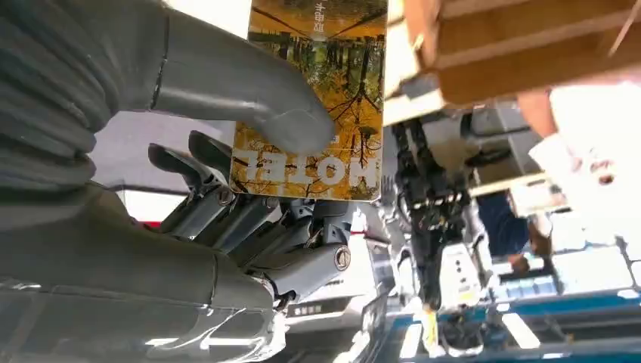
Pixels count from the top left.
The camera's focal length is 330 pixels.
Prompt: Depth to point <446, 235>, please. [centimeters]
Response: 207.2 centimeters

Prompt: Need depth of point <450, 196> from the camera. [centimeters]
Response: 213.7 centimeters

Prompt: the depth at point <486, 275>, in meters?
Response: 2.080 meters

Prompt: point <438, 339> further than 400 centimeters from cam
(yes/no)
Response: no

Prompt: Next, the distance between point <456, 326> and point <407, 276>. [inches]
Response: 18.4 inches

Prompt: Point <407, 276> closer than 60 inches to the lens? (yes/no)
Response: no

